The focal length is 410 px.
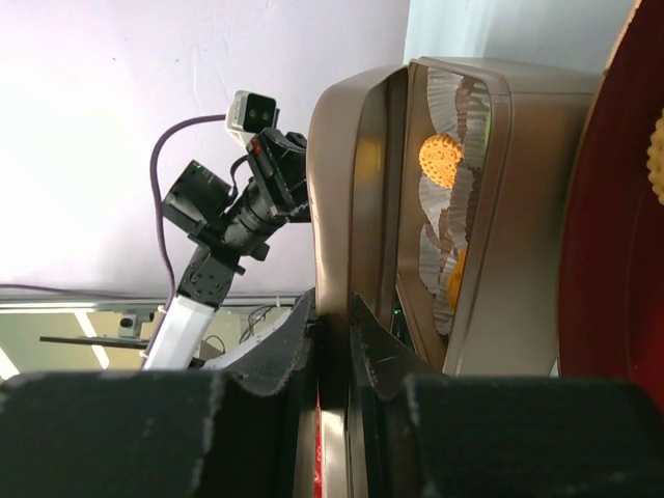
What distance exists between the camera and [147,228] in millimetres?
831

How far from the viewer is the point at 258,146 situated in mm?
407

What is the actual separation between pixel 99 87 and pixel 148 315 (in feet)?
1.745

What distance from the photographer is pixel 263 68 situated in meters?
0.641

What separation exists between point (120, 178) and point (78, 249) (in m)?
0.222

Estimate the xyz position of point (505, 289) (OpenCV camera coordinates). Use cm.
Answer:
(8.1, 1.8, 19.5)

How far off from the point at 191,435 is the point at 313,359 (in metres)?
0.078

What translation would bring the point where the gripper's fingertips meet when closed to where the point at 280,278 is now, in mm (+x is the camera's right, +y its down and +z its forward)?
(-126, 44, 777)

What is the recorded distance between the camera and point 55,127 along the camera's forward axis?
68.9 cm

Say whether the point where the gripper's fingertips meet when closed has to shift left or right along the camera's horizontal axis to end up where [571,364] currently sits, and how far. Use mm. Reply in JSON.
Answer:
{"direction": "right", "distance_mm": 98}

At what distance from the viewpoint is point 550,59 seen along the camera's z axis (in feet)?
0.735

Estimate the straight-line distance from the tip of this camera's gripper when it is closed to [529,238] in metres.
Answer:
0.097

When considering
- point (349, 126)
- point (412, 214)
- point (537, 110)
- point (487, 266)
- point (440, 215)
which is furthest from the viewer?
point (412, 214)

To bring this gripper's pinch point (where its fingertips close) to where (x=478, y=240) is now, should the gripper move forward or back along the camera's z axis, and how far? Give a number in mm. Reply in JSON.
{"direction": "forward", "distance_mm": 34}

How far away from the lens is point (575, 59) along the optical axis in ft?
0.663

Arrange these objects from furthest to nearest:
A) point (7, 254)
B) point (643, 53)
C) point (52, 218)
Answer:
1. point (7, 254)
2. point (52, 218)
3. point (643, 53)

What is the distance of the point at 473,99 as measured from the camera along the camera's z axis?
27.8cm

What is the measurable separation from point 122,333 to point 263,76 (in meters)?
0.688

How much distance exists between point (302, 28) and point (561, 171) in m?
0.553

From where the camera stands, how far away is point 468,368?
219mm

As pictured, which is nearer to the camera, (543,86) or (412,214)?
(543,86)

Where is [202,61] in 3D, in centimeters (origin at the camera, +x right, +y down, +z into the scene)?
(-21.0, -29.8, 63.2)

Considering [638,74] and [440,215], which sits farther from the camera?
[440,215]

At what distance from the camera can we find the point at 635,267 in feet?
0.511

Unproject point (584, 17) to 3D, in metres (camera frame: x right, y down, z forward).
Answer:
(0.121, -0.114, 0.195)

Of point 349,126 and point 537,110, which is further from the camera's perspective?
point 537,110

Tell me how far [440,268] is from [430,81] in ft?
0.498
